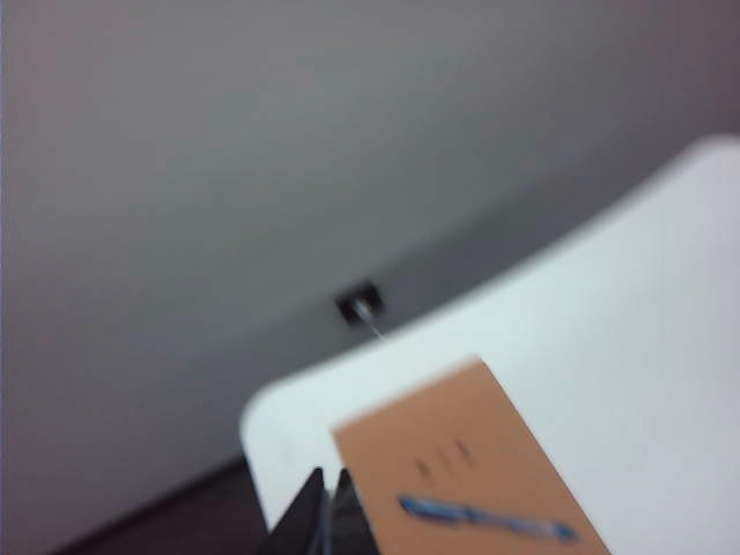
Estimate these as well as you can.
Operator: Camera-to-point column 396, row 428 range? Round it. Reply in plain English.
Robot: Roughly 54 centimeters from the viewpoint.
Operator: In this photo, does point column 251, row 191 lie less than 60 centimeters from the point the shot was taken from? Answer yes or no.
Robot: No
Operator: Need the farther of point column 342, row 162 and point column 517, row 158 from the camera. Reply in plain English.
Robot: Looks like point column 517, row 158.
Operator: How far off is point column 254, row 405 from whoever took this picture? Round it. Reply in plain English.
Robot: Close to 60 centimeters.
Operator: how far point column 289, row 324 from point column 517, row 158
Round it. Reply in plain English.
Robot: Around 55 centimeters, point to point.
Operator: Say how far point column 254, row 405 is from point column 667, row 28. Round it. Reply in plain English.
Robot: 95 centimeters
